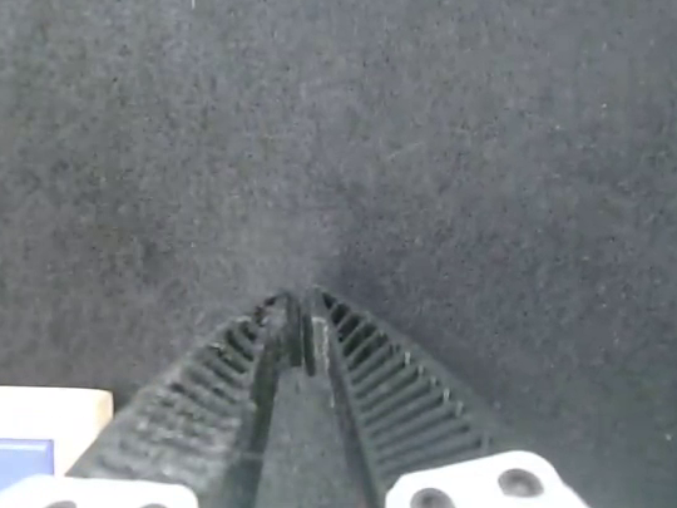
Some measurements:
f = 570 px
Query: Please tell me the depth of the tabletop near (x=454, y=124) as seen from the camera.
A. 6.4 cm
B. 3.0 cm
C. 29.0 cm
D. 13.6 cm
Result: D
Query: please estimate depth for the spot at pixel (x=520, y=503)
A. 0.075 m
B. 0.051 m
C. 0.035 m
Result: A
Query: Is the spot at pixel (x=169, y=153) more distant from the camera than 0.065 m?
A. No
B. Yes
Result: B
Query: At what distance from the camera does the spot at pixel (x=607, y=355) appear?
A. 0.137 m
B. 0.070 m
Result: A
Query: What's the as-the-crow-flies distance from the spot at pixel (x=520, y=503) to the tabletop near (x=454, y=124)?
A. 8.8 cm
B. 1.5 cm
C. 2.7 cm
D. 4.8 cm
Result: A
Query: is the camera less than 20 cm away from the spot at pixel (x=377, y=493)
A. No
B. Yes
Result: B
